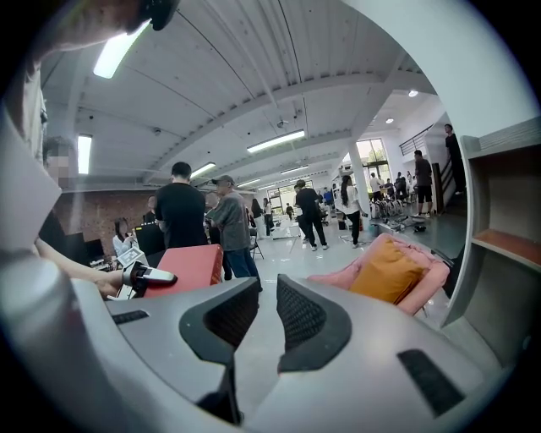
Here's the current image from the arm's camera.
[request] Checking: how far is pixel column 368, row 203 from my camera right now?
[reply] about 3.21 metres
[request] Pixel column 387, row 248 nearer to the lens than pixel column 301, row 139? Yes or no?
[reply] yes
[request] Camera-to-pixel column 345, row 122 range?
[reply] about 2.40 metres
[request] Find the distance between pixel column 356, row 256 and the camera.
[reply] about 2.13 metres
